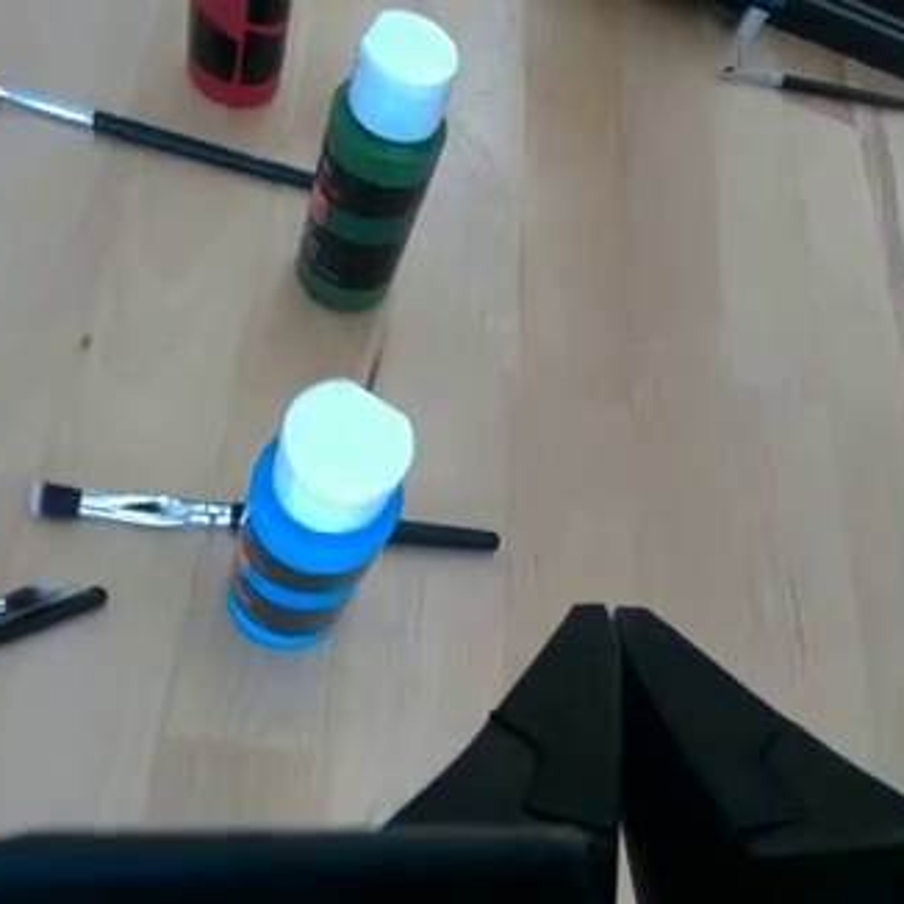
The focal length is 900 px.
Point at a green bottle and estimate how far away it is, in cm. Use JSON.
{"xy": [375, 162], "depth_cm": 25.4}
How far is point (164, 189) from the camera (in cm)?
30.8
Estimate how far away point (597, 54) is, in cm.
42.7
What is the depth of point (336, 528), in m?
0.187
